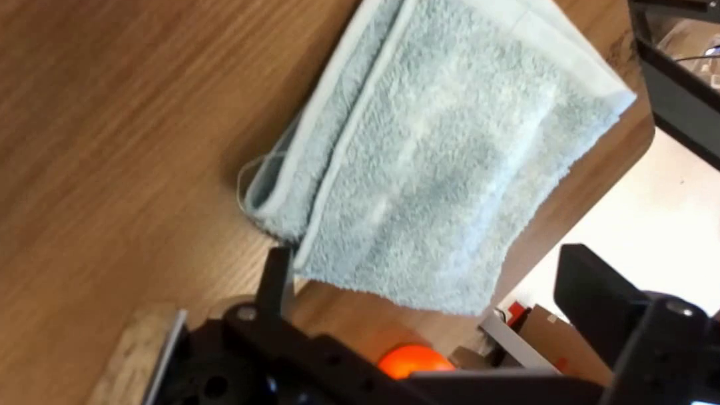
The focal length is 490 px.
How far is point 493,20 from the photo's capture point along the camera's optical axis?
0.757 ft

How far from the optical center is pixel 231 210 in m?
0.22

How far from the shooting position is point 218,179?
20.9cm

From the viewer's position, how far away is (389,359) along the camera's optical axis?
0.33 m

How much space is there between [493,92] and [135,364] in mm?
210

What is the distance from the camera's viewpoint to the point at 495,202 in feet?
0.94

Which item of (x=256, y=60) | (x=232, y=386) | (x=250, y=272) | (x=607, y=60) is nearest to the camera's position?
(x=232, y=386)

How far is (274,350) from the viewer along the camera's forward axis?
0.10 metres

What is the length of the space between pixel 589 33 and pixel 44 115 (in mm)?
273

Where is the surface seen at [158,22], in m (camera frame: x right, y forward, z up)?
(-0.071, 0.171, 0.063)

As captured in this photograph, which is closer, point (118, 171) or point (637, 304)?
point (637, 304)

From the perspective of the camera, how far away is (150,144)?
0.19m

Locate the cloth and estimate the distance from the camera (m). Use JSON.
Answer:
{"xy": [445, 148], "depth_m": 0.253}

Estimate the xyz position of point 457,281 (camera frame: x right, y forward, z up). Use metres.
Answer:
(0.060, 0.300, -0.048)

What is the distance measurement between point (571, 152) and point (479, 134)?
77mm

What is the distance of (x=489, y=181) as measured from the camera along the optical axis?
0.899ft

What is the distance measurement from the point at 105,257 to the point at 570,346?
1786 millimetres

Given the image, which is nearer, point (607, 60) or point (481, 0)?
point (481, 0)
